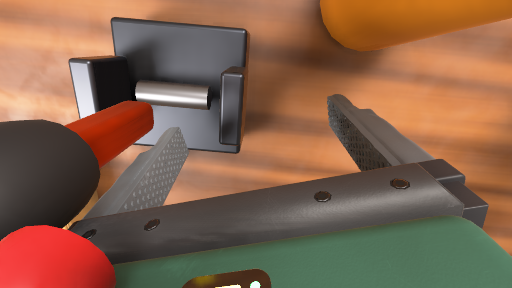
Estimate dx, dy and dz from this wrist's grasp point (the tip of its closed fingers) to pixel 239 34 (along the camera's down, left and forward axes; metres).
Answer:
(-0.073, 0.012, 0.008)

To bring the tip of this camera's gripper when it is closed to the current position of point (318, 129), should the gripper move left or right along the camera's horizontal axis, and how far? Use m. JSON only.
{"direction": "right", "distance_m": 0.070}

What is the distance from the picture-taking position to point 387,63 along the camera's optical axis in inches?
9.54

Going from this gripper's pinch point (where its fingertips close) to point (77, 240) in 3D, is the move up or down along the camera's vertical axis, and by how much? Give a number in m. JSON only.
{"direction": "down", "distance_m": 0.031}

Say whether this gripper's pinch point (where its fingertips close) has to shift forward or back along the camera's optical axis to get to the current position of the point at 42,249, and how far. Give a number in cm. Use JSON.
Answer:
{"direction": "back", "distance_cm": 14.6}

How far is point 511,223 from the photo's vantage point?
30.9 centimetres

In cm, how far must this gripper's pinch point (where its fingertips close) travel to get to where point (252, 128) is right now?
8.7

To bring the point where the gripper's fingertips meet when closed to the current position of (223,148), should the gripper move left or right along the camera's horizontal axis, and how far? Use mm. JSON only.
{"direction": "left", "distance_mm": 29}

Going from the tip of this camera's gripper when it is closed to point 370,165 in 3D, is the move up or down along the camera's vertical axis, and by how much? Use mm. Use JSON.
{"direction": "down", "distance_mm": 24}

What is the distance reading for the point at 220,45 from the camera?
0.644 feet

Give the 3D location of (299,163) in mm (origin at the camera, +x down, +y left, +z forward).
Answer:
(23, -51, 287)

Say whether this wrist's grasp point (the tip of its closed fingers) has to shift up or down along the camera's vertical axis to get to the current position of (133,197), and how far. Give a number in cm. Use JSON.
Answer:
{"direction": "down", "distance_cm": 3.9}

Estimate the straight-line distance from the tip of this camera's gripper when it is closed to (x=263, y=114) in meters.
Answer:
0.083

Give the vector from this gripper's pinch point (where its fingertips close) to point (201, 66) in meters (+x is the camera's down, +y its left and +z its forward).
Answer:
(-0.051, 0.044, 0.018)

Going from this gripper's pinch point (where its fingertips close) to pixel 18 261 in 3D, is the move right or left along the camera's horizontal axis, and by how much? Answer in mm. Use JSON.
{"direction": "left", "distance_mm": 35}

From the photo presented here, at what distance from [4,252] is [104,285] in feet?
0.052

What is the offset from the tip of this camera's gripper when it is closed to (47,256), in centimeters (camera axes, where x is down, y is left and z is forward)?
(3.1, 3.2, -14.6)

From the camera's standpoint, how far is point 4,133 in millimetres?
63
